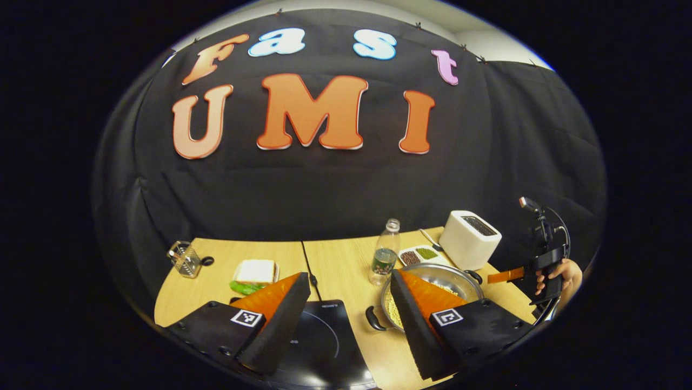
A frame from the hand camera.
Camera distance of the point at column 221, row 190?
Close to 496mm.

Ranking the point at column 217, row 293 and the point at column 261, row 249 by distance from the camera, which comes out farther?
That would be the point at column 261, row 249.

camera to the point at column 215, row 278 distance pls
Roughly 349mm from the viewpoint.

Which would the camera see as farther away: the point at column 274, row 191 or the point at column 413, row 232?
The point at column 413, row 232 is further away.

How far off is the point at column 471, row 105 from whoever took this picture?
It's roughly 521mm from the lens.

